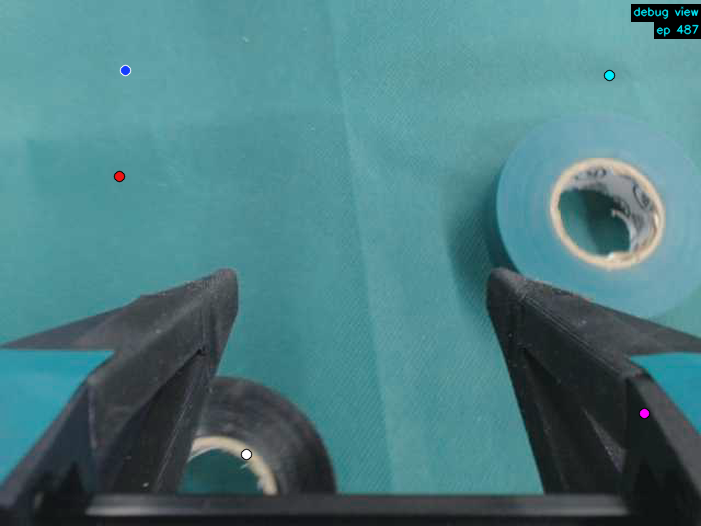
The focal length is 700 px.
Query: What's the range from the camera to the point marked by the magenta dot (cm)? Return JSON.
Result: {"answer_cm": 9}
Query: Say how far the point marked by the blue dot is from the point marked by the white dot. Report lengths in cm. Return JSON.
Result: {"answer_cm": 14}
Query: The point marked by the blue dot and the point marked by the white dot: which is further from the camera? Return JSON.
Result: {"answer": "point marked by the blue dot"}
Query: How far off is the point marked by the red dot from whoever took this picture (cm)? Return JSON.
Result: {"answer_cm": 24}
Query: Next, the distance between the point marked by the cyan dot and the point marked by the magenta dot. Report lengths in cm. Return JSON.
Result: {"answer_cm": 20}
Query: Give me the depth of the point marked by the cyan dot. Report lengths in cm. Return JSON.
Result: {"answer_cm": 26}
